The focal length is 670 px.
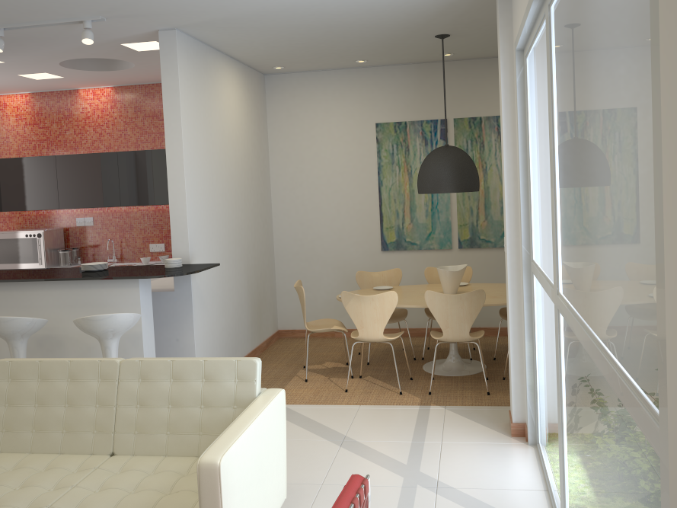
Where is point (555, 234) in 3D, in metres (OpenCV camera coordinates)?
(1.01, -0.09, 3.11)

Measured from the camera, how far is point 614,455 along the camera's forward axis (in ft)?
6.60

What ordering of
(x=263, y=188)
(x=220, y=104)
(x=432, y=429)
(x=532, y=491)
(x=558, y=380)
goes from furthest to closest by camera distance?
1. (x=263, y=188)
2. (x=220, y=104)
3. (x=432, y=429)
4. (x=532, y=491)
5. (x=558, y=380)

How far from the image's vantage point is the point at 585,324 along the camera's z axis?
2415 mm

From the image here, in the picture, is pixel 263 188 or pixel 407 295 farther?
pixel 263 188

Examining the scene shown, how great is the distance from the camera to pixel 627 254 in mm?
1722

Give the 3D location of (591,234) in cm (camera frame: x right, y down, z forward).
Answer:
(85, -7, 223)

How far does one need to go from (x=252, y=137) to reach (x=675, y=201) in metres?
6.71

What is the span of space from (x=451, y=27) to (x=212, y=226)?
2843mm

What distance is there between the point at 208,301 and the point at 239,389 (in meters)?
2.68

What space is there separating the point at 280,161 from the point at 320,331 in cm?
255

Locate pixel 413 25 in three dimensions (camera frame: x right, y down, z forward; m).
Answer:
(0.66, -2.01, 5.83)

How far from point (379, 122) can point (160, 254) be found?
3194mm

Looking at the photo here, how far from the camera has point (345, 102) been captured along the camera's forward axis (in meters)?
7.87

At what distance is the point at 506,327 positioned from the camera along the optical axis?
7794mm

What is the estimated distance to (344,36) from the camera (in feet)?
20.2

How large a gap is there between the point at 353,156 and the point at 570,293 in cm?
535

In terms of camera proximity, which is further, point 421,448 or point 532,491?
point 421,448

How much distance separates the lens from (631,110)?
5.28ft

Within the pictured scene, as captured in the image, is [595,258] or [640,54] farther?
[595,258]

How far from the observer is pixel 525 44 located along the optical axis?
4169mm

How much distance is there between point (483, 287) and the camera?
6.81 meters

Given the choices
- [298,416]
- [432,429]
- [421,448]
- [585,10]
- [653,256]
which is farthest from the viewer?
[298,416]
